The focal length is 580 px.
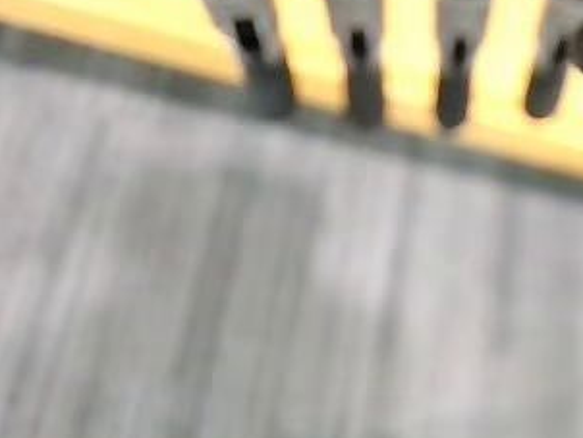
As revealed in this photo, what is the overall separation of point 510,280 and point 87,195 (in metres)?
0.43

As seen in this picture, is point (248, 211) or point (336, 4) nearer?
point (336, 4)

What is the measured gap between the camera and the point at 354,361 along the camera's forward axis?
1.825ft

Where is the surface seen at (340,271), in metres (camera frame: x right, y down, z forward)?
(0.051, 0.052, 0.581)

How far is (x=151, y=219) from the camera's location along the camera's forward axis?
59.2 cm

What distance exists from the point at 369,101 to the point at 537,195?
20.23 inches

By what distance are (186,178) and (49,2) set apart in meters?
0.20

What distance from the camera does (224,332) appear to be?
1.845ft

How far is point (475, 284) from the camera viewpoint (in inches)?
22.87

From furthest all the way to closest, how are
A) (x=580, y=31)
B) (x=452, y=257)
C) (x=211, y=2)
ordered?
(x=452, y=257) → (x=211, y=2) → (x=580, y=31)

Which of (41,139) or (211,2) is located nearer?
(211,2)

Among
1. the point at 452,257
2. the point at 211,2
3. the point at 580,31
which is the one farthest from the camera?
the point at 452,257

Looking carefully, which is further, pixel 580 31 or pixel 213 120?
pixel 213 120

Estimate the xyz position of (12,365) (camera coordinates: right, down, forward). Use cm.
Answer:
(-23.9, 12.9, 55.3)

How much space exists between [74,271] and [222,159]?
0.567ft

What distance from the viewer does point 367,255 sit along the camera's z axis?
23.08 inches

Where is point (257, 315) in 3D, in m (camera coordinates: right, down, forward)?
(-0.030, 0.093, 0.568)

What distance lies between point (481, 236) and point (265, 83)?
491 mm

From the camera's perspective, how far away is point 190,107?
24.64 inches

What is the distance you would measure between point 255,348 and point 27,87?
341 mm

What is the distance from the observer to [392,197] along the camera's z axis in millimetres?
604

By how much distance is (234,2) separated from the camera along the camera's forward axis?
0.405ft

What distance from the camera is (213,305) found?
0.57m
